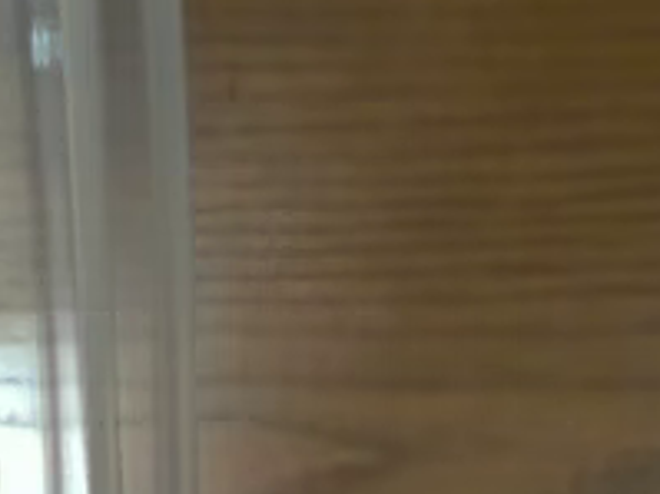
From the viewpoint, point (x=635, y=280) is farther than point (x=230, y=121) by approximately 38 millimetres.
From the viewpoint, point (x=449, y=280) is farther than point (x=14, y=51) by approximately 44 millimetres.
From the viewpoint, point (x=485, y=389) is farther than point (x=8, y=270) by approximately 41 millimetres.
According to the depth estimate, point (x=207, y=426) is 223 millimetres from the camera.
